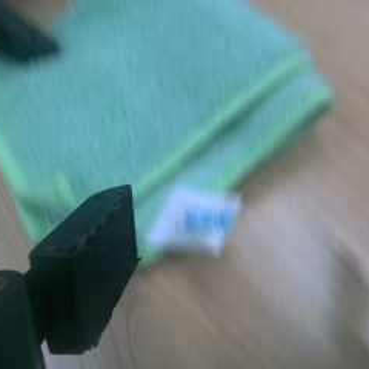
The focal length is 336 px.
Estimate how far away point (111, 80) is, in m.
0.15
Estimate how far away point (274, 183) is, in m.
0.14
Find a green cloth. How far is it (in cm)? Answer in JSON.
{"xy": [136, 100], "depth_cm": 15.0}
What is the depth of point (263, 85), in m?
0.14
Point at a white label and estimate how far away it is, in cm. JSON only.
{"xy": [195, 220], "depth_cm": 12.2}
